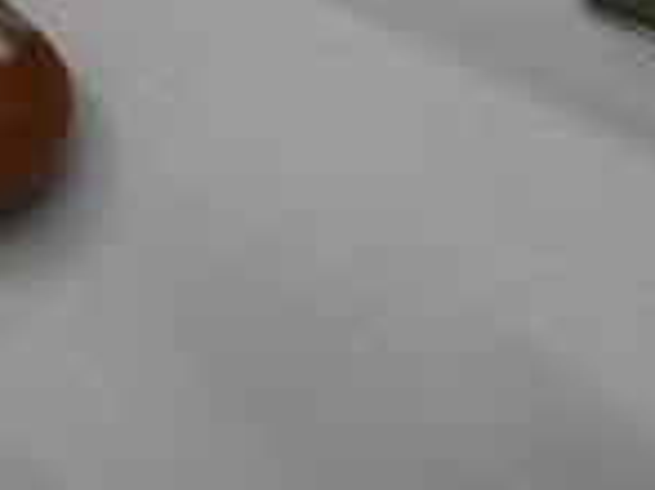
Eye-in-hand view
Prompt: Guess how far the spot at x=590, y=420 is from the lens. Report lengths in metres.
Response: 0.151 metres, roughly.

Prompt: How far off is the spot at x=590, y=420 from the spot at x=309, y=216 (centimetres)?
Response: They're about 5.6 centimetres apart.

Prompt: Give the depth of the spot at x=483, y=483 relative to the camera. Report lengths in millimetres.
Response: Approximately 143 millimetres.

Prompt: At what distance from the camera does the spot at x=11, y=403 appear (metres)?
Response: 0.146 metres, roughly.

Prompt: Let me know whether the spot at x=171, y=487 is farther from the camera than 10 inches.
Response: No

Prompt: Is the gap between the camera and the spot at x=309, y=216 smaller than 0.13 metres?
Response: No

